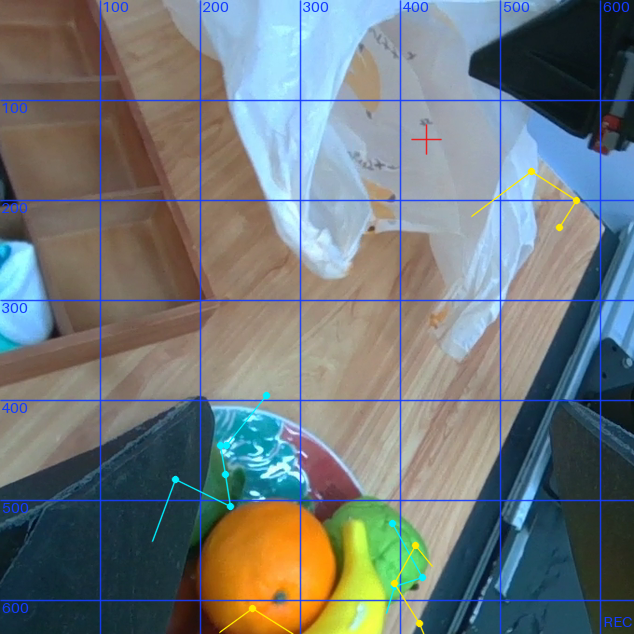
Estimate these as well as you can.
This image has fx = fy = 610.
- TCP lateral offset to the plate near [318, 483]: left by 45 millimetres
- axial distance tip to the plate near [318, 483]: 113 millimetres
